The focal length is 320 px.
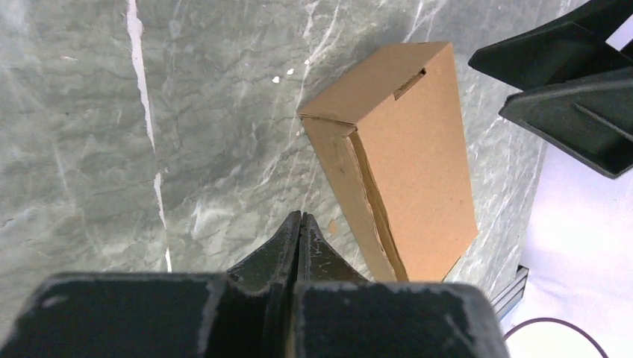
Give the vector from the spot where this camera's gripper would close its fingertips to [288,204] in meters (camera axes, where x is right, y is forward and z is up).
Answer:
(-0.012, 0.062, 0.002)

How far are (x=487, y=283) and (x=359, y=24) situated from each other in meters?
0.468

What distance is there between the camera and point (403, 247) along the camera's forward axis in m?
0.215

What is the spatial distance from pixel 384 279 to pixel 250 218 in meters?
0.124

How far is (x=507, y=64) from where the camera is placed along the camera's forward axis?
237mm

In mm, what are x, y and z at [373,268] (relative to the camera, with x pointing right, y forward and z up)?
(48, 267, -72)

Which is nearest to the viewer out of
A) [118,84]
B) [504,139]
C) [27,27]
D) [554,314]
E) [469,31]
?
[27,27]

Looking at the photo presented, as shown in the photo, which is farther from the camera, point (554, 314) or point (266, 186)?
point (554, 314)

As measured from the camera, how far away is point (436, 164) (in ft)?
0.711

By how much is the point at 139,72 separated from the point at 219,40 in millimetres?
41

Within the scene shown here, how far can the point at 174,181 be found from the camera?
161 mm

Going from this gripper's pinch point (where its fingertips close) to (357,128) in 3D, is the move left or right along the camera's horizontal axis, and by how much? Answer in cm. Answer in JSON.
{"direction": "right", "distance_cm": 2.7}

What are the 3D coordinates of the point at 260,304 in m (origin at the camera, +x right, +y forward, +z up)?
(-0.008, 0.044, -0.017)

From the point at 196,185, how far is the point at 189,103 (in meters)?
0.042

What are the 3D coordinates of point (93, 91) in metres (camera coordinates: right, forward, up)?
(-0.091, 0.131, 0.037)

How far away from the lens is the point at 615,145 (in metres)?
0.191

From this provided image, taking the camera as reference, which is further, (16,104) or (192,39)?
(192,39)

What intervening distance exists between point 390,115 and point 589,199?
1.840 ft

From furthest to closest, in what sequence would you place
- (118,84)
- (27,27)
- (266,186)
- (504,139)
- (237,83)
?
(504,139) → (266,186) → (237,83) → (118,84) → (27,27)

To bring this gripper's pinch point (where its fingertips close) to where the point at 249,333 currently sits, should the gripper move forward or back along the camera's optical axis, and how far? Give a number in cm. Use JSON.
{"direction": "back", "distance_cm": 10.1}

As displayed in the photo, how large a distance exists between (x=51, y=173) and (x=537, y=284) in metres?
0.783

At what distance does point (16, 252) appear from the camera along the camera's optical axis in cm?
12.9

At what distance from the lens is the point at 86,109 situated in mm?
131

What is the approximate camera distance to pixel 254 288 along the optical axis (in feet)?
0.227

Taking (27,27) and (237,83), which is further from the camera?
(237,83)

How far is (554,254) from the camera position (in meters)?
0.602

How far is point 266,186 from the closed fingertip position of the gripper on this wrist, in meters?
0.055
